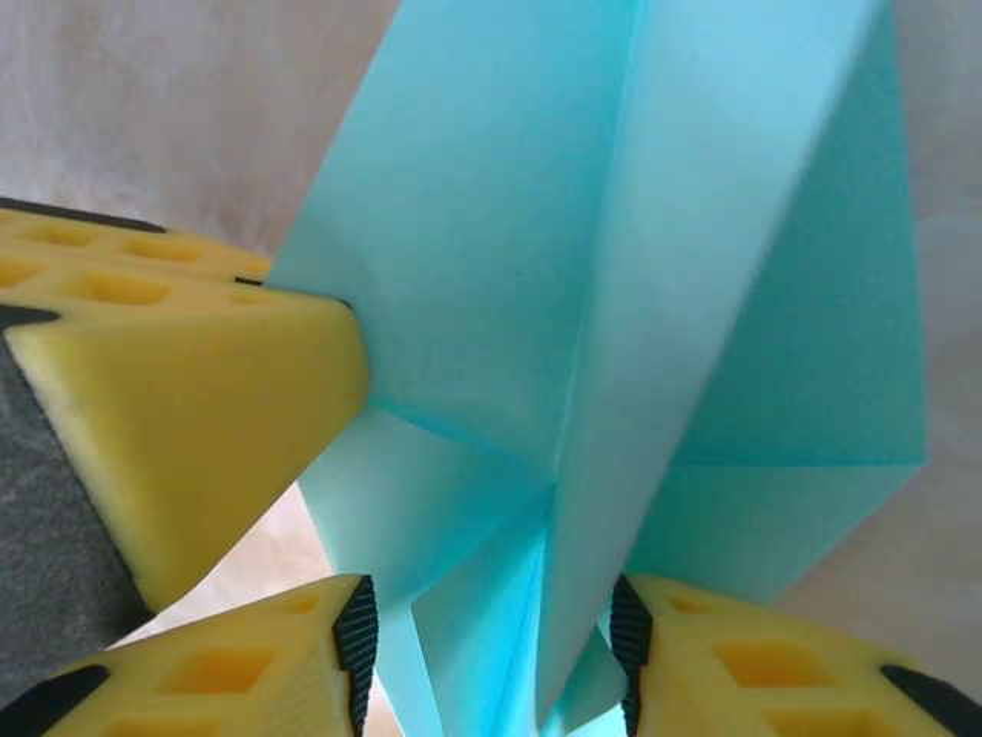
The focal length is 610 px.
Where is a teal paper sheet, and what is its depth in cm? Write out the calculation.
Location: (608, 229)
Edge pixels: (373, 368), (921, 368)
Span in pixels = 921 - 373 = 548 px
Physical span ≈ 7.3 cm
Distance = focal length × physical span / span in pixels = 610 × 7.3 / 548 = 8.1 cm
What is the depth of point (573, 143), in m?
0.079
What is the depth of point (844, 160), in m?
0.074
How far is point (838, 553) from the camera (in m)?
0.084
